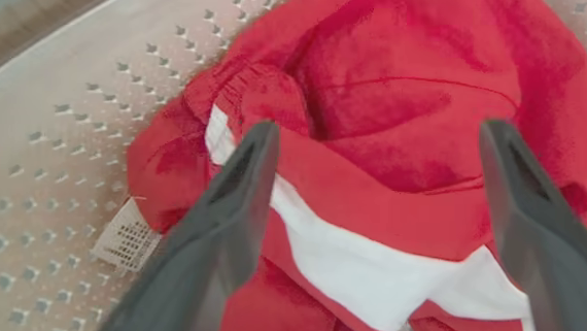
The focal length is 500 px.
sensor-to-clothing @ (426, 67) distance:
7.4 in
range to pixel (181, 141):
9.0 in
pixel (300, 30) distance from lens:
7.8 in
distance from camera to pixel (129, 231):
10.3 in
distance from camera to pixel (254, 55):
8.0 in
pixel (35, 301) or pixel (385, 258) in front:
pixel (385, 258)
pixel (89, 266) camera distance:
10.0 in
